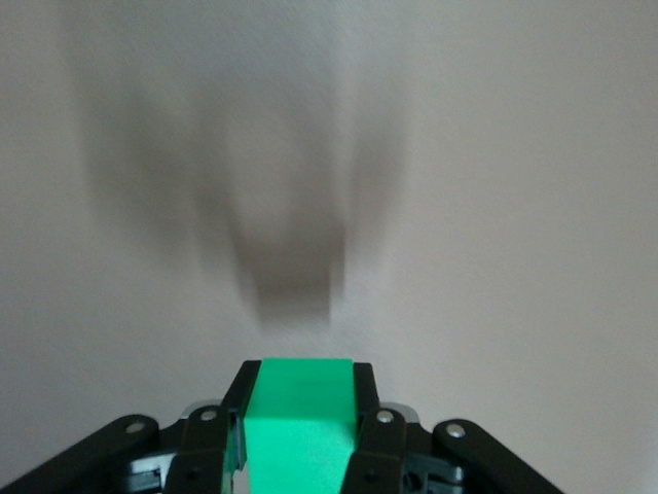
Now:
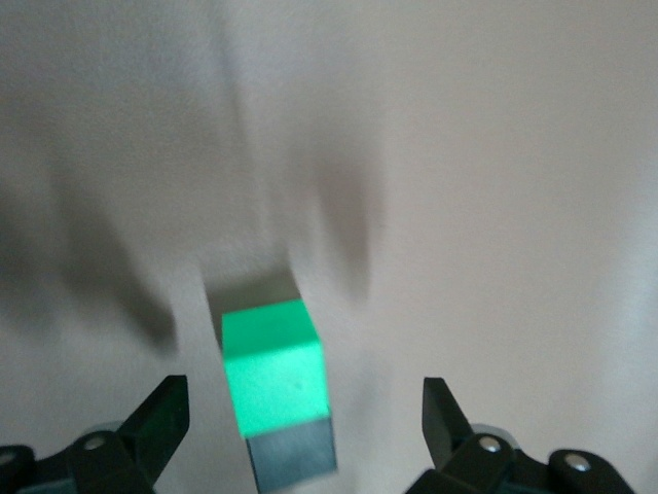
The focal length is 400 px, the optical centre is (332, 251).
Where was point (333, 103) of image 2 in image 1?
[411, 364]
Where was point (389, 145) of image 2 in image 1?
[448, 390]
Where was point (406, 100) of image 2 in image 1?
[465, 363]
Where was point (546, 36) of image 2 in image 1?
[582, 326]
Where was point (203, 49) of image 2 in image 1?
[331, 333]
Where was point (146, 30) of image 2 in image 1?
[300, 323]
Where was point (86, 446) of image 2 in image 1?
on the gripper
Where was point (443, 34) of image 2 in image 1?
[498, 325]
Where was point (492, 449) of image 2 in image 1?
on the gripper
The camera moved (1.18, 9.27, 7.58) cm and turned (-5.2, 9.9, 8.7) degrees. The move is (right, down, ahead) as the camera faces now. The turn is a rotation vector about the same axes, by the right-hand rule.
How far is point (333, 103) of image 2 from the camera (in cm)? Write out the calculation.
In image 1: (411, 364)
Lens distortion: small
With the camera's turn undone = (411, 364) rotated by (5.2, -9.9, -8.7) degrees = (353, 316)
Shift in y = 316 - 103 = 213 px
Pixels from centre = 316 - 251 = 65 px
Depth = (focal length * move down - pixels from centre * move ahead) / shift = (400 * 9.27 - 65 * 7.58) / 213 = (3708 - 492.7) / 213 = 3215.3 / 213 = 15.1 cm
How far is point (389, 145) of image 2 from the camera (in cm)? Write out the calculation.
In image 1: (448, 390)
Lens distortion: small
With the camera's turn undone = (448, 390) rotated by (5.2, -9.9, -8.7) degrees = (390, 333)
Shift in y = 333 - 145 = 188 px
Pixels from centre = 333 - 251 = 82 px
Depth = (focal length * move down - pixels from centre * move ahead) / shift = (400 * 9.27 - 82 * 7.58) / 188 = (3708 - 621.56) / 188 = 3086.44 / 188 = 16.4 cm
